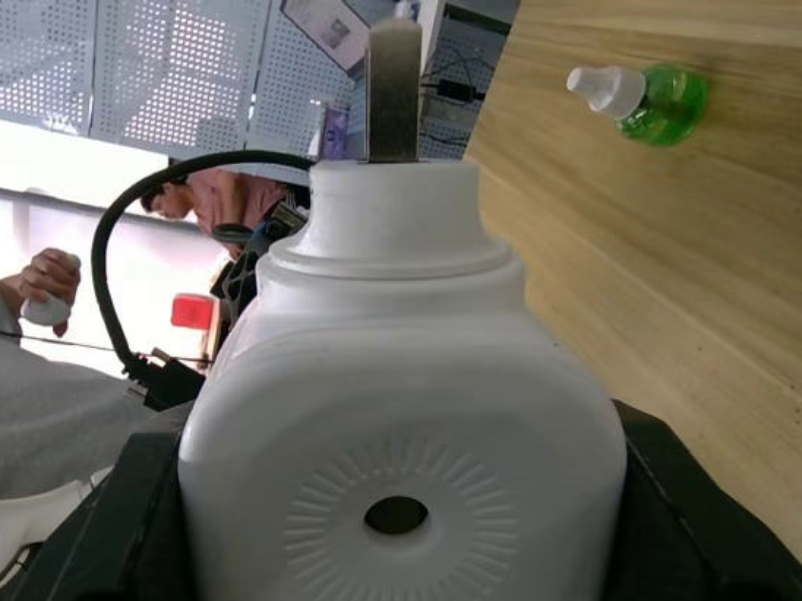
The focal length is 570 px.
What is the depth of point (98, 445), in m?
0.764
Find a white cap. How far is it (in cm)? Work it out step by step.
Location: (611, 89)
Edges: (571, 74), (639, 100)
Size in pixels = √((639 − 571)² + (100 − 74)²) = 73 px
True size ≈ 4.3 cm
Depth = focal length × true size ÷ size in pixels = 570 × 4.3 ÷ 73 = 33.6 cm
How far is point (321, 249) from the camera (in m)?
0.072
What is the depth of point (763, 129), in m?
0.291
